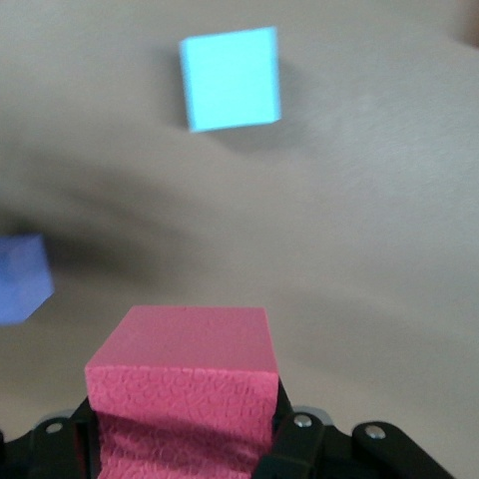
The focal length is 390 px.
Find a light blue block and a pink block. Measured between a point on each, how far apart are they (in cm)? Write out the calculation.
Light blue block: at (231, 69), depth ~ 25.6 cm
Pink block: at (182, 381), depth ~ 11.4 cm
Difference in the image plane ~ 15.7 cm
Depth difference = 25.6 - 11.4 = 14.2 cm
Straight-line distance = sqrt(difference in the image plane**2 + depth difference**2) = sqrt(15.7**2 + 14.2**2) = 21.2 cm
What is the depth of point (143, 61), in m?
0.310
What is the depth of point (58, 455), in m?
0.096
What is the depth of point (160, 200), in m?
0.340
